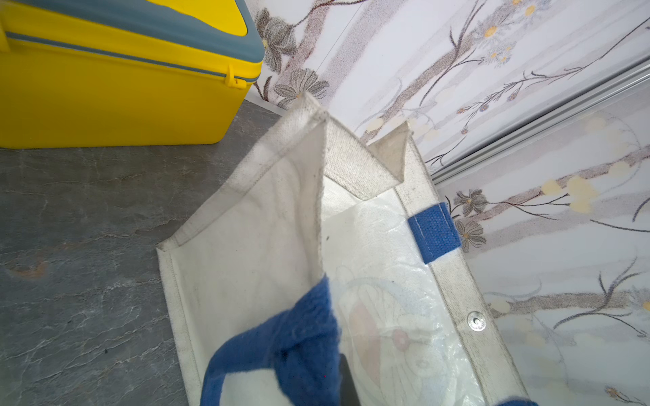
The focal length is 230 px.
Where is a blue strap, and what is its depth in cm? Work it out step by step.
Location: (432, 223)
Edges: (425, 209), (443, 254)
Apparent span = sqrt((443 - 425)**2 + (254 - 209)**2) = 48 px
True span ~ 4.0 cm
Depth = focal length * true span / apparent span = 230 * 4.0 / 48 = 19.2 cm
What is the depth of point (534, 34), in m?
0.421
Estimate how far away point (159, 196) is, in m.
0.241
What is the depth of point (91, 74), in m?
0.158
